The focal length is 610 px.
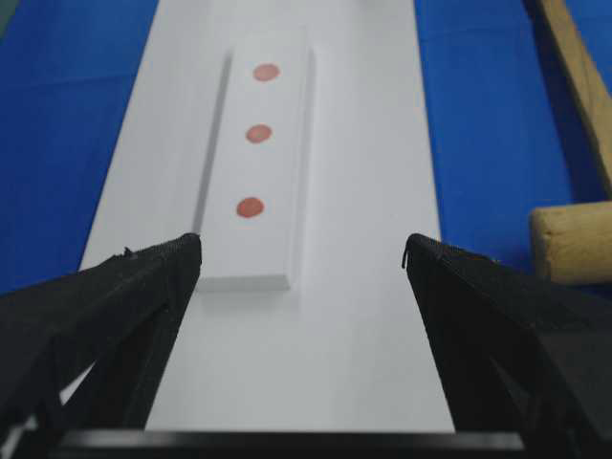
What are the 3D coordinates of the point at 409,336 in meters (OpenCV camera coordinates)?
(0.062, 0.060, 0.331)

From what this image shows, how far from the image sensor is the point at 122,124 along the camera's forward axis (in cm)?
47.7

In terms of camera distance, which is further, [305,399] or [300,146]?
[300,146]

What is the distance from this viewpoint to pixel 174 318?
14.7 cm

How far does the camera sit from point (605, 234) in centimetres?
30.4

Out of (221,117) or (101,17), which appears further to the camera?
(101,17)

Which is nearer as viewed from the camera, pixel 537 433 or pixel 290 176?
pixel 537 433

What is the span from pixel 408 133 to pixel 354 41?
0.11m

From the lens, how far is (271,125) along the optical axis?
16.41 inches

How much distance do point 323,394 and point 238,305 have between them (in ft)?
0.25

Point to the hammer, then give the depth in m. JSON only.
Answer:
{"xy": [574, 240], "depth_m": 0.308}

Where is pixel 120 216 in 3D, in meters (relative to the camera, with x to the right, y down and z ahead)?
(-0.120, -0.006, 0.418)

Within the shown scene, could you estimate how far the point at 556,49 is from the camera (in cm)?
44.3

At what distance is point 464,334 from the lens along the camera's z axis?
0.14 meters

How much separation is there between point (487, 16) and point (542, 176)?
0.17 metres

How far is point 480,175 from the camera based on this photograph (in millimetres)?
390

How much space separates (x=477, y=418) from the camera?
0.12 m

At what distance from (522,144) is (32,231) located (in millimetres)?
338
